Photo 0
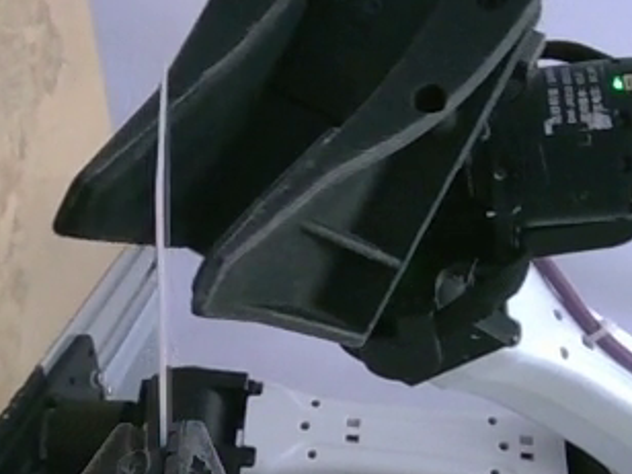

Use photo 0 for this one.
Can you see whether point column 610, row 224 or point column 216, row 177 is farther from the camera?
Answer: point column 610, row 224
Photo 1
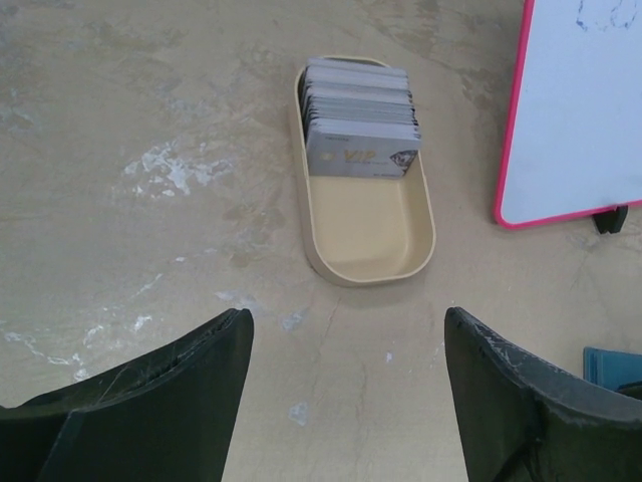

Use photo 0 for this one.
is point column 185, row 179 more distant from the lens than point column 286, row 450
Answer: nope
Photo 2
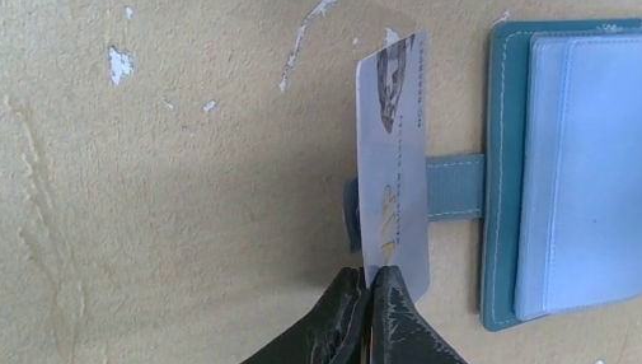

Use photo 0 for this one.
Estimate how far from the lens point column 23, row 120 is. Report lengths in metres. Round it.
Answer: 0.59 metres
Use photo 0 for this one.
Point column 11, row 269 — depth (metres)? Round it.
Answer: 0.57 metres
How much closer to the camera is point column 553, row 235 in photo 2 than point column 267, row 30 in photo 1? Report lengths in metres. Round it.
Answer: 0.22 metres
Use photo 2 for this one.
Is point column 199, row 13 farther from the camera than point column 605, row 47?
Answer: nope
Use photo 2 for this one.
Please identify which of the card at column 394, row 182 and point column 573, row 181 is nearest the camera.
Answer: the card at column 394, row 182
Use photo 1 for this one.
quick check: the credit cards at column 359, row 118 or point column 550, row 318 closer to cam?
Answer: the credit cards at column 359, row 118
